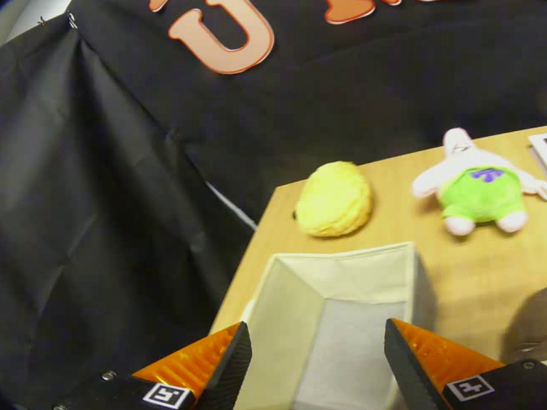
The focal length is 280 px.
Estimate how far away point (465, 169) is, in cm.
37.2
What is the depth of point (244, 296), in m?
0.600
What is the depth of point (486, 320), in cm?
30.2
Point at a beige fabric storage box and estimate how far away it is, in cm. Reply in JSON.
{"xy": [349, 268], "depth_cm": 33.8}
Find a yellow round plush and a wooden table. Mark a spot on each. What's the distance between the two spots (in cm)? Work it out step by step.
Yellow round plush: pixel (334, 198), depth: about 50.6 cm
Wooden table: pixel (525, 260), depth: about 32.4 cm
Gap across the image: about 30.5 cm
Depth gap = 50.6 - 32.4 = 18.2 cm
Distance = sqrt(gap across the image^2 + depth gap^2) = sqrt(30.5^2 + 18.2^2) = 35.5 cm
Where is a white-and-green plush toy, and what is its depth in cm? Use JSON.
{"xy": [481, 186], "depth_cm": 34.8}
